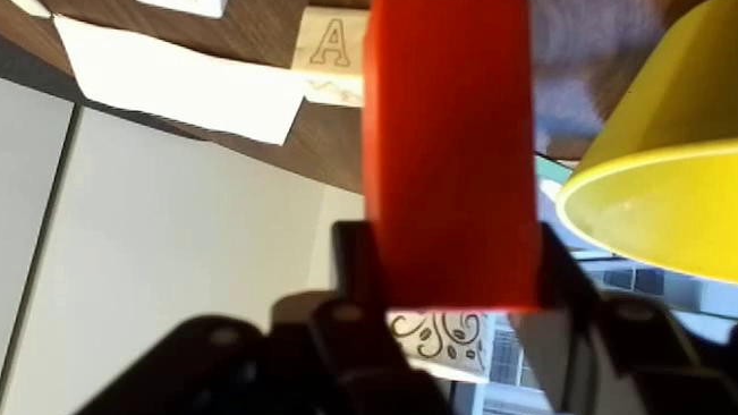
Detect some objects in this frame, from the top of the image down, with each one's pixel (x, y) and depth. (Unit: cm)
- wooden letter block: [329, 49]; 31.2 cm
- white paper piece: [113, 67]; 43.3 cm

